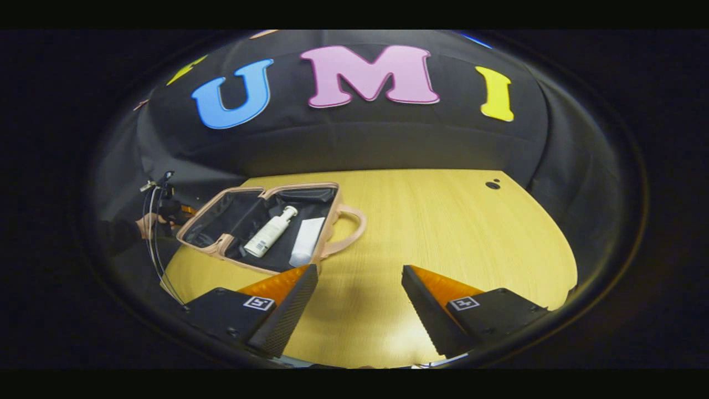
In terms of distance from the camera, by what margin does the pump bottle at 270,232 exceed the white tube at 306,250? My estimate is 0.046m.
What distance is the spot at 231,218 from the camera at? That's 0.331m.
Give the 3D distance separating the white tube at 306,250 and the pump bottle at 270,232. Approximately 0.117m.
